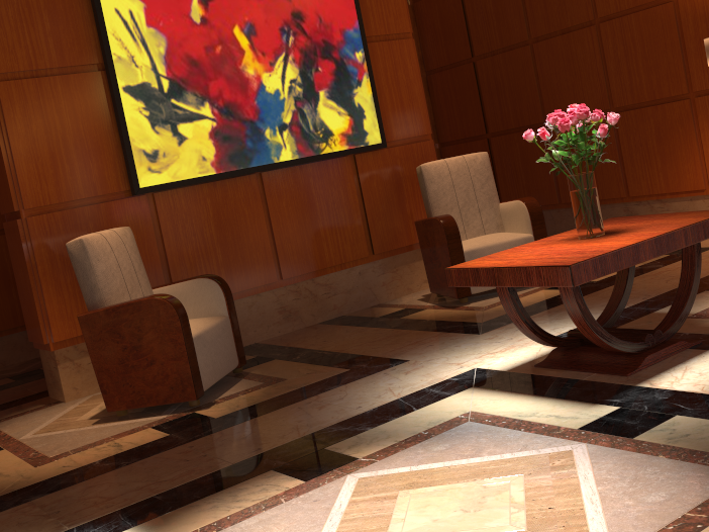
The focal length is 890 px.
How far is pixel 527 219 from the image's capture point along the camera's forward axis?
6.11 m

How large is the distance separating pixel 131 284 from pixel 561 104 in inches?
194

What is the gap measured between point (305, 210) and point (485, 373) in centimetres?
251

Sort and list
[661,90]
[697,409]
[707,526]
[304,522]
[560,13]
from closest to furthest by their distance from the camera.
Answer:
[707,526]
[304,522]
[697,409]
[661,90]
[560,13]

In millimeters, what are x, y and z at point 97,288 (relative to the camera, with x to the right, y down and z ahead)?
(-1351, 118, 4715)

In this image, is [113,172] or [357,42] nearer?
[113,172]

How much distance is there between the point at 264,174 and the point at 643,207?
3.67 meters

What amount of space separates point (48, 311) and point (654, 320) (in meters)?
3.40

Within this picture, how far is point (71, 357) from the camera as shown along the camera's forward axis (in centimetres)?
539

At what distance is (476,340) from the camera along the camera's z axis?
4.86 m

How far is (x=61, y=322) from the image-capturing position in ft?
17.5

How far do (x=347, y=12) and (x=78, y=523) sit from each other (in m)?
4.34

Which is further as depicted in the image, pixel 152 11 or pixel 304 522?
pixel 152 11

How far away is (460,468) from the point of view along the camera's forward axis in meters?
3.02

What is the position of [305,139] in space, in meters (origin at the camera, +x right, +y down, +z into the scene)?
(-0.34, -0.89, 6.23)

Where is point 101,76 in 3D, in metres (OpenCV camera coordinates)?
(-1.56, -1.17, 5.47)

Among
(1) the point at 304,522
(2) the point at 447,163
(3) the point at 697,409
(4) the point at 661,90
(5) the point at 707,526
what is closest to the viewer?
(5) the point at 707,526

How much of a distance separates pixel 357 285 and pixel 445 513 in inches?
155

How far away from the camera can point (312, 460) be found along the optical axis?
3.41 metres

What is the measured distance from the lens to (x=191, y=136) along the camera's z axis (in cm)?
574

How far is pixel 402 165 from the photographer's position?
6.79 meters

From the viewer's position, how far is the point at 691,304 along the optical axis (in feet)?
13.1

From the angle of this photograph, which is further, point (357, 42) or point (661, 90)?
point (661, 90)
